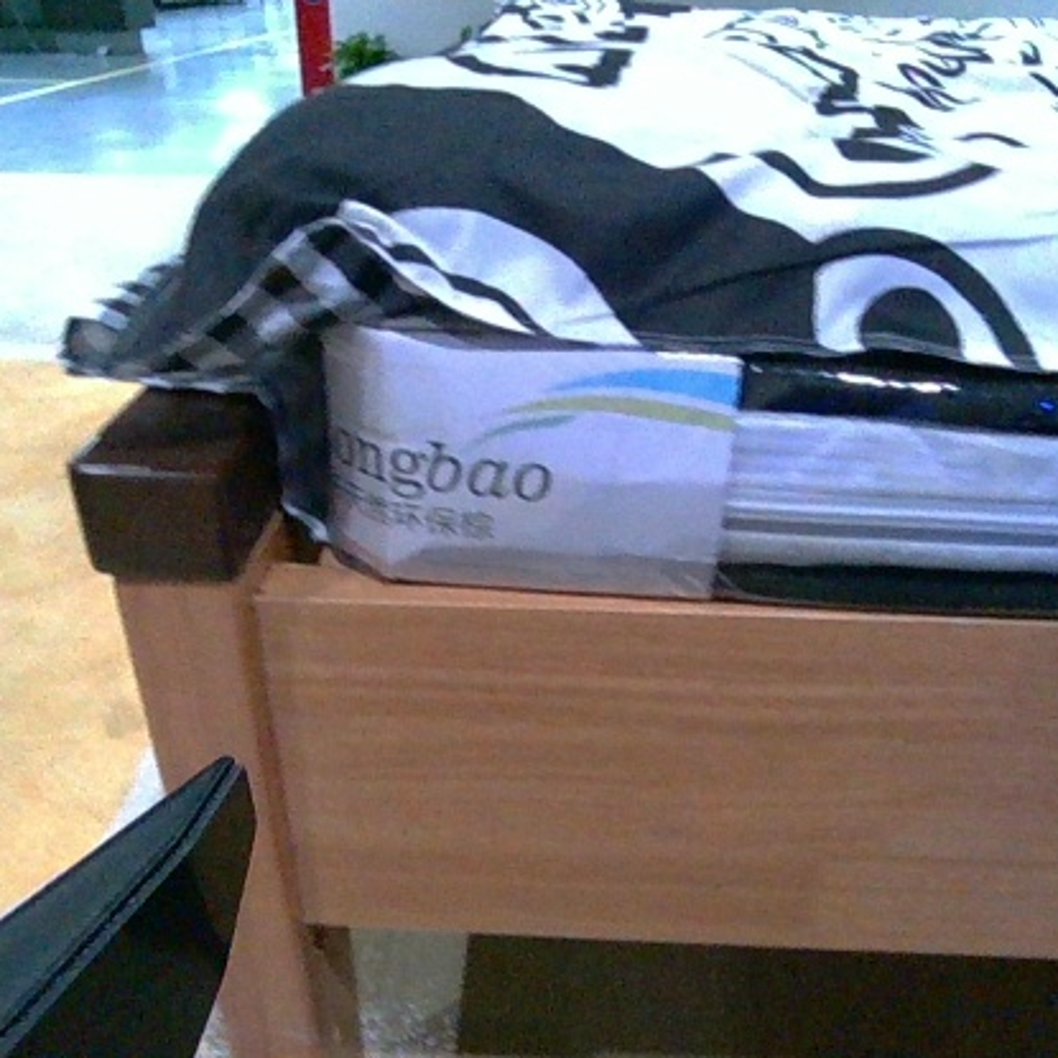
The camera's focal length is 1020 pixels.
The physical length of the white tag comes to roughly 126 millimetres.
